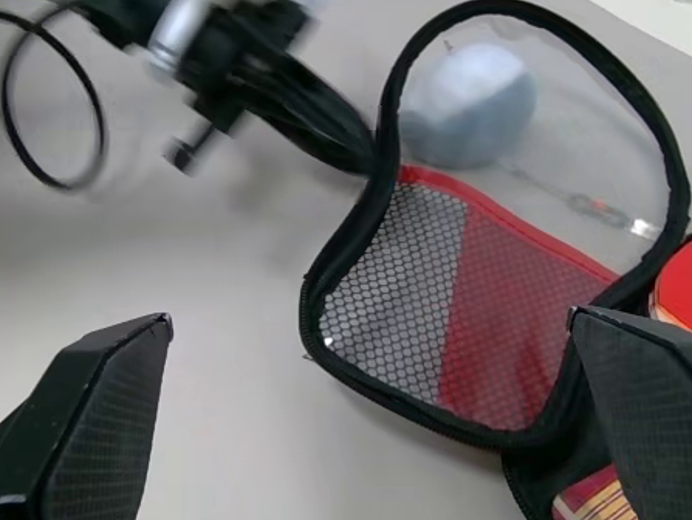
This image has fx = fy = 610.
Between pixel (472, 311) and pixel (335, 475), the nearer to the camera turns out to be pixel (335, 475).
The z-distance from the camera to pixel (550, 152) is 35.5 centimeters.
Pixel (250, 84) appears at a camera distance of 26.7 centimeters.
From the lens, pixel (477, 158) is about 33.6 centimeters away.
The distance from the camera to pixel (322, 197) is 31.5 centimeters.
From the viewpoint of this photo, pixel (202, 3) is 24.3 centimeters away.
